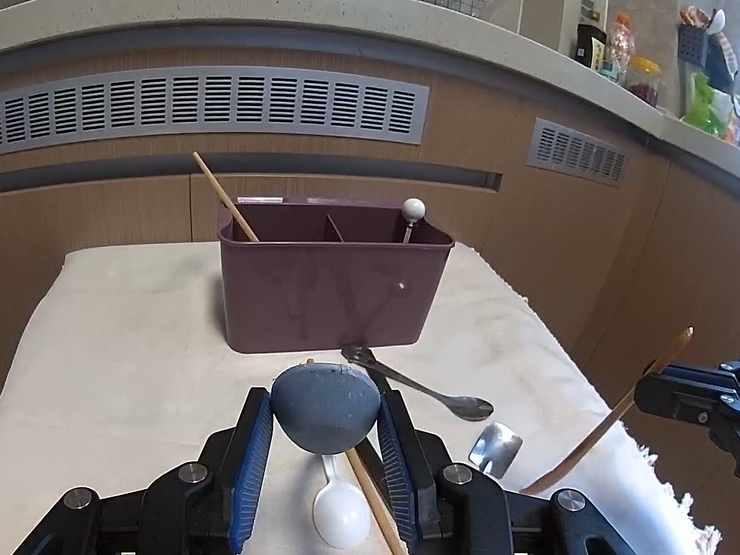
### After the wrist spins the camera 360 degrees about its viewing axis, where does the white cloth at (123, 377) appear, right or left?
left

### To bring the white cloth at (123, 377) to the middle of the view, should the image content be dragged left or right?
right

